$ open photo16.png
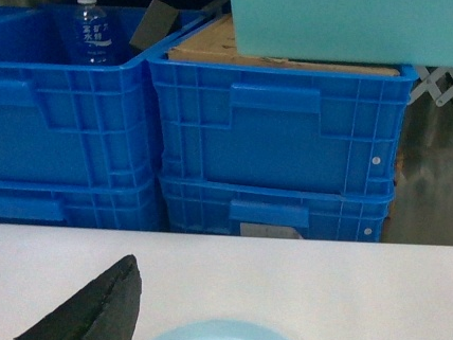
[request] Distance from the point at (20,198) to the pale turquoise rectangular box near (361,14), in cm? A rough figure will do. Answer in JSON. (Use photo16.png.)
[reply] {"result_cm": 48}
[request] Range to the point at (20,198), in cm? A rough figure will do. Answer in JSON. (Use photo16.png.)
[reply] {"result_cm": 58}
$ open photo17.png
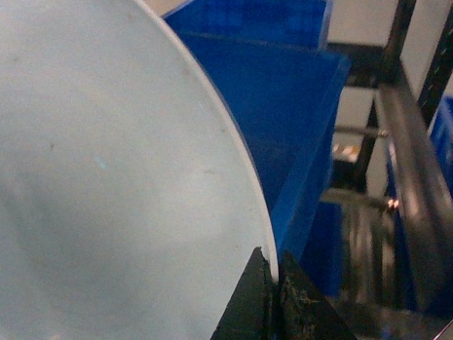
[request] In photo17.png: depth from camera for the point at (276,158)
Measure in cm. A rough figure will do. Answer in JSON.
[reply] {"result_cm": 63}
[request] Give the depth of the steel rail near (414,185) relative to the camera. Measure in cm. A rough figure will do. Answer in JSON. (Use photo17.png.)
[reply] {"result_cm": 59}
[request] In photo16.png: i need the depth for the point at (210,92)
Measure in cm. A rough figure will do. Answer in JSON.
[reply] {"result_cm": 51}
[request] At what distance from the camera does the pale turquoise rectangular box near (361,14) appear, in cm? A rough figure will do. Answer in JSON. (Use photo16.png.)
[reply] {"result_cm": 49}
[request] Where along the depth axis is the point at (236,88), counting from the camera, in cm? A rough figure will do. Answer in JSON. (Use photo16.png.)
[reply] {"result_cm": 49}
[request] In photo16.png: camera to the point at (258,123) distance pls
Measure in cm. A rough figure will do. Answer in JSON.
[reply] {"result_cm": 52}
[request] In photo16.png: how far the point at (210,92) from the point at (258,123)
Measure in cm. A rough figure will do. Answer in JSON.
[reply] {"result_cm": 7}
